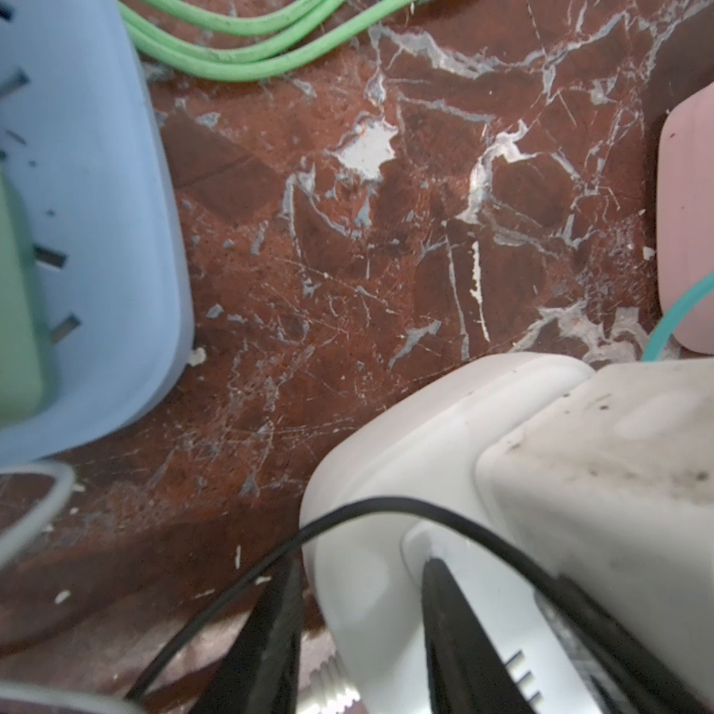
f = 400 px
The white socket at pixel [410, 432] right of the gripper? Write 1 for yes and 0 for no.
1

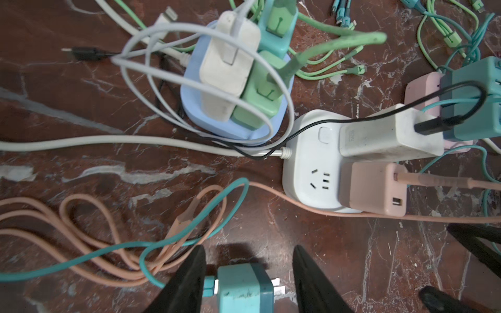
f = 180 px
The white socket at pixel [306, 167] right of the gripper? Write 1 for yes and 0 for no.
1

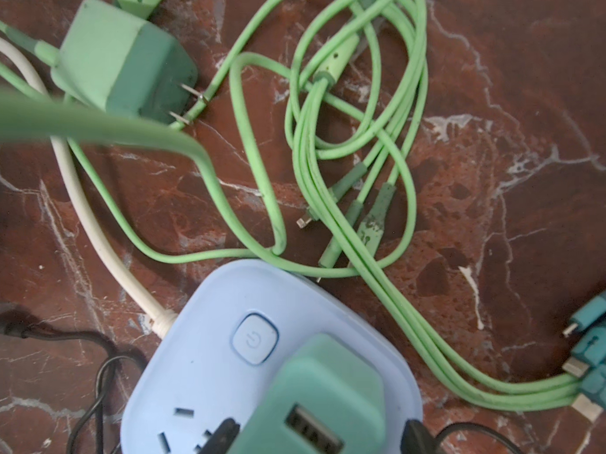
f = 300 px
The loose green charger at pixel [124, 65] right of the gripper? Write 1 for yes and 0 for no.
0

